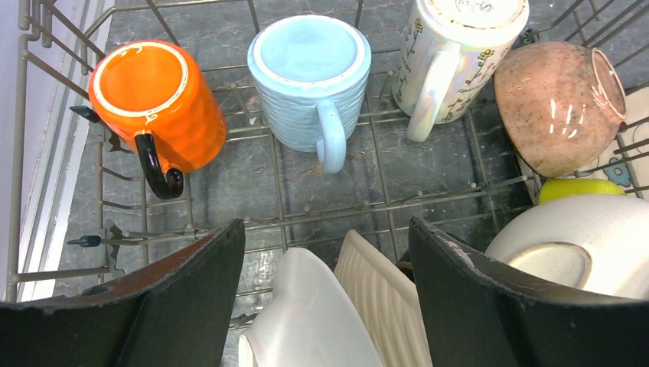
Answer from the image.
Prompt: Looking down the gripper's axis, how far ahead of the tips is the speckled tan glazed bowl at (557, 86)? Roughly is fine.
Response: 15cm

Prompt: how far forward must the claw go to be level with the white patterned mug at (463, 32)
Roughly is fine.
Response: 16cm

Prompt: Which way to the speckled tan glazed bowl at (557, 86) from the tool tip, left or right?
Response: right

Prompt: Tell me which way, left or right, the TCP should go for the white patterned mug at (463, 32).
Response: right

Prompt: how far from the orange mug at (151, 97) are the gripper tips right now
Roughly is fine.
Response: 19cm

